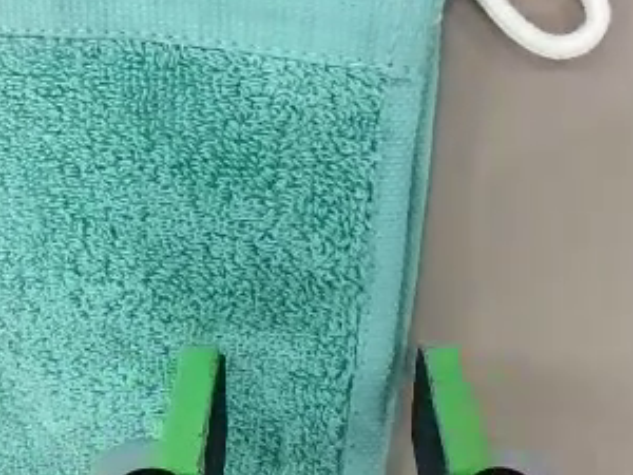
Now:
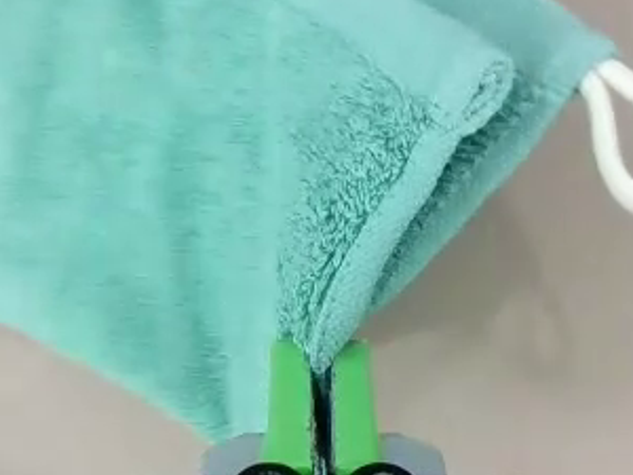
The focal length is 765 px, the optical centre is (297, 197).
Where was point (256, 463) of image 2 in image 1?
on the gripper
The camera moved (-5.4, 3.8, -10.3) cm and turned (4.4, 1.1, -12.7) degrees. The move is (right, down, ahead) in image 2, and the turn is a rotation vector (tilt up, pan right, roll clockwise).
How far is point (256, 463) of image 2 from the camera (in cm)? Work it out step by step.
Same point in image 1: it moves with the camera, so can't triangulate
Depth ≈ 11.5 cm
